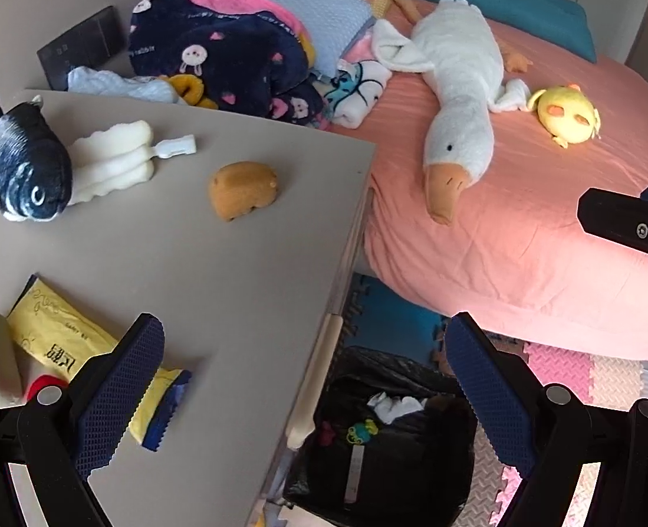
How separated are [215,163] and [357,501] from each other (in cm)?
79.3

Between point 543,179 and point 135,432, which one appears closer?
point 135,432

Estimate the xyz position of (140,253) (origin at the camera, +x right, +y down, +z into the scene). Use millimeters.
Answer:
(-121, -5, 220)

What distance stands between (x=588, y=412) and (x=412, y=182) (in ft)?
2.138

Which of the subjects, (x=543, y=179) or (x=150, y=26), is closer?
(x=150, y=26)

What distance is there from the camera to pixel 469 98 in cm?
67.6

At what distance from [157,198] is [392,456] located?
2.623 feet

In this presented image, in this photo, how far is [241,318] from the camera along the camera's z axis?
203 millimetres

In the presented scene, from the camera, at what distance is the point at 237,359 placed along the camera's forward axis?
19.0cm

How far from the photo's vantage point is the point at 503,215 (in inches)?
26.40

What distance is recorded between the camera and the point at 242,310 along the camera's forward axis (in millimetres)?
206

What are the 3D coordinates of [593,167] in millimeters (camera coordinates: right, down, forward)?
(722, -230, 750)

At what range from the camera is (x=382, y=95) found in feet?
2.612

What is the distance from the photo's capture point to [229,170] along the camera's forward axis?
0.218 metres

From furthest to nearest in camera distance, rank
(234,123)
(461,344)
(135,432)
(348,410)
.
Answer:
1. (348,410)
2. (234,123)
3. (135,432)
4. (461,344)

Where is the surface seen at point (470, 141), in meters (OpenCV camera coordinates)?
(0.272, -0.217, 0.604)

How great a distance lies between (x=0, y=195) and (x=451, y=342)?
0.289m

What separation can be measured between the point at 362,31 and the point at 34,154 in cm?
86.1

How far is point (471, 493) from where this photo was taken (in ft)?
2.460

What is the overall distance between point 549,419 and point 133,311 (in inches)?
8.34

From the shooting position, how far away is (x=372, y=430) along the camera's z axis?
0.815 metres

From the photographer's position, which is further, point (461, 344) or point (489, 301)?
point (489, 301)

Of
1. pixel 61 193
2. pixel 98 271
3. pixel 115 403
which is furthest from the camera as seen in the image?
pixel 98 271
